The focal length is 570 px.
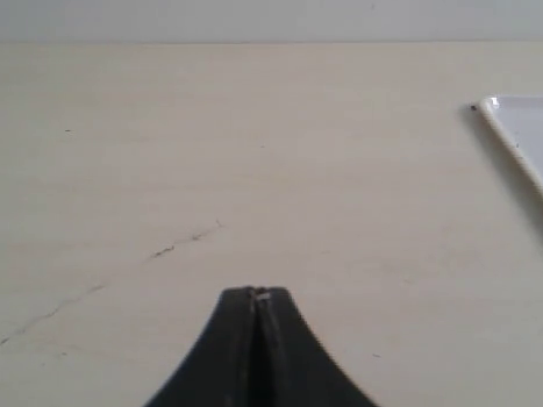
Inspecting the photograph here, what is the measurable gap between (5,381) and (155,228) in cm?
13.8

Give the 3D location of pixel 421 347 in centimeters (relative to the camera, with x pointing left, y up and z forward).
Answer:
(-8.5, -8.1, 33.4)

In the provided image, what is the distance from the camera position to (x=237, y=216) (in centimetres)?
41.5

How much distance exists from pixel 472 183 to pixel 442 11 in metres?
0.308

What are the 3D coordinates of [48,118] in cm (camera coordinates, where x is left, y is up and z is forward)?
(20.2, 7.7, 50.9)

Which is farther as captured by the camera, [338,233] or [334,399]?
[338,233]

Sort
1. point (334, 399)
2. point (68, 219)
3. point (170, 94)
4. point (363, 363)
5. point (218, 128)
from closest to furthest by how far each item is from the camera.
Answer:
point (334, 399), point (363, 363), point (68, 219), point (218, 128), point (170, 94)

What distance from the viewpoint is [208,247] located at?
1.270 feet

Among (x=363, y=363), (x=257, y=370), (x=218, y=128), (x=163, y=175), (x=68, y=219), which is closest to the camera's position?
(x=257, y=370)

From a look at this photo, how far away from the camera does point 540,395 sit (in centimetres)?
31.4

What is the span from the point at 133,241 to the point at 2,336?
100 mm

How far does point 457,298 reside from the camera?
366mm

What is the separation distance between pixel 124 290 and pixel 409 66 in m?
0.434

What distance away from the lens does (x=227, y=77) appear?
59.8 centimetres

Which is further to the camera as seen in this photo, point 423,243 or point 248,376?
point 423,243

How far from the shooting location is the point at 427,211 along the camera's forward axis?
434mm

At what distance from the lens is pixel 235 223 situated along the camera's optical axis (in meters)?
0.407

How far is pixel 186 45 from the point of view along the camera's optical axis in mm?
657

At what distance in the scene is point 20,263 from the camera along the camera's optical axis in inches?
14.34

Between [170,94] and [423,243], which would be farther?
[170,94]

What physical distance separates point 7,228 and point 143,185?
100 mm

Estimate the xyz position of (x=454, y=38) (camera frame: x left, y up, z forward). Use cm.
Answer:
(-22.6, 20.4, 71.4)

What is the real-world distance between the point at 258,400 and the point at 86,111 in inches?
18.47
